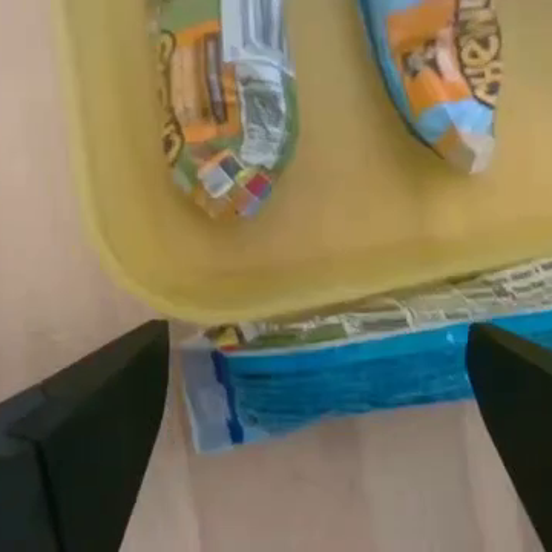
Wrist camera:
[INFO] depth reading for the blue-wrapped granola bar seen at (396, 376): 11.0 centimeters
[INFO] finger alignment to the blue-wrapped granola bar seen at (396, 376): right 1.8 centimeters; down 0.5 centimeters
